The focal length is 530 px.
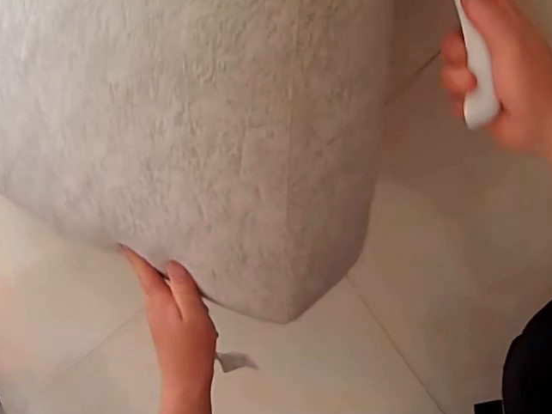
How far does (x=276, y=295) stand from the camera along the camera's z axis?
0.405 meters

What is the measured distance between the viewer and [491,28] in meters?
0.308

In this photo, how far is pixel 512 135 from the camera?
32.9 cm

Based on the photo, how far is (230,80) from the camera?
348 mm

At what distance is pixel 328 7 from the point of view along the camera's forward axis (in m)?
0.333

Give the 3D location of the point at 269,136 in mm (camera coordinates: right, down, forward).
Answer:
(-5, -48, 357)

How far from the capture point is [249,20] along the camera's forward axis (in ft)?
1.085

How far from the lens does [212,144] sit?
14.49 inches

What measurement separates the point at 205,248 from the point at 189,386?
4.77 inches

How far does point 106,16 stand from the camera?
0.385 metres

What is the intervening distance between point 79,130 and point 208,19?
172 mm

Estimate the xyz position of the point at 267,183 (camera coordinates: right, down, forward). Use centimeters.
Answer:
(-0.6, -1.6, 36.9)

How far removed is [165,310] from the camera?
439 mm

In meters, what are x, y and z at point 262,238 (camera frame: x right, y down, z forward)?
(-0.010, 0.023, 0.388)
